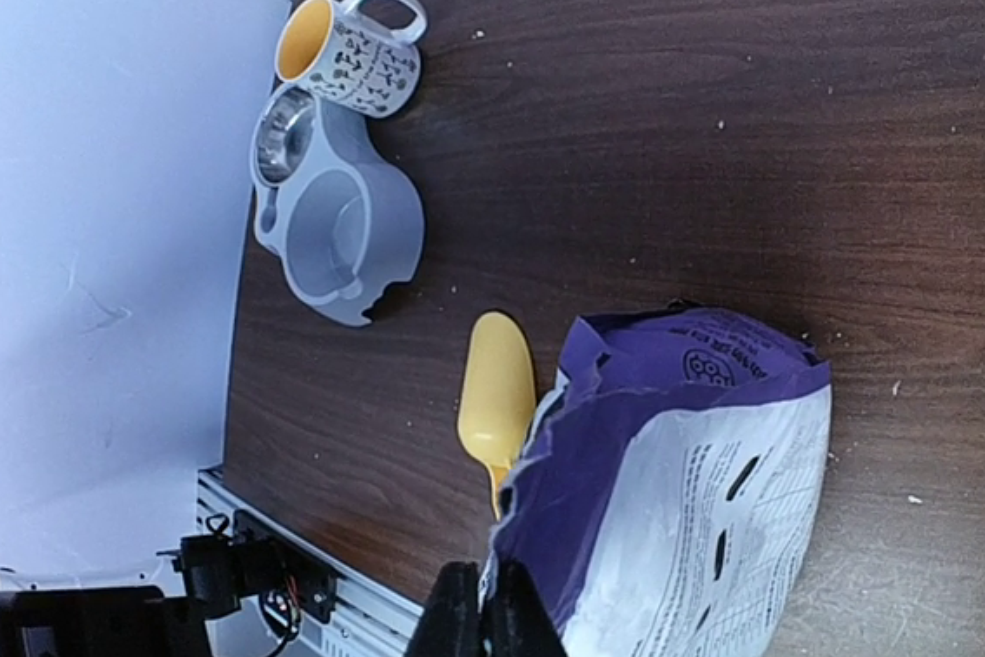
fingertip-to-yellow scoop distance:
335 millimeters
